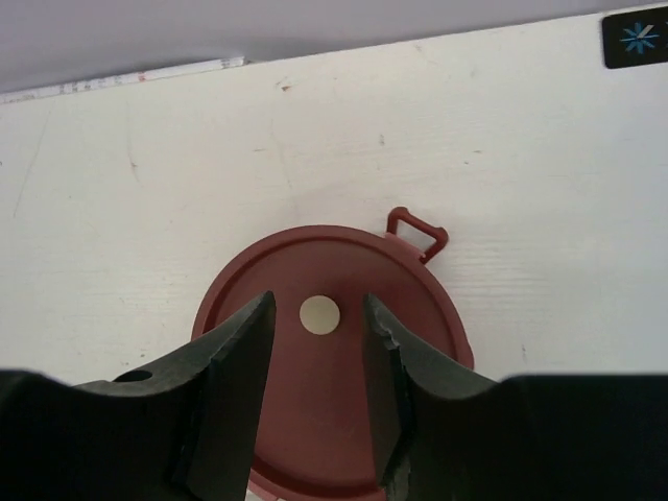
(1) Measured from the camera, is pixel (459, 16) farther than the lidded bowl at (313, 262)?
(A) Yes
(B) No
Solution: A
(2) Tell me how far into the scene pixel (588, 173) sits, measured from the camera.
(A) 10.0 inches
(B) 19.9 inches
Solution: A
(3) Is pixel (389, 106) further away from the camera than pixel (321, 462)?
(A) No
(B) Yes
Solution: B
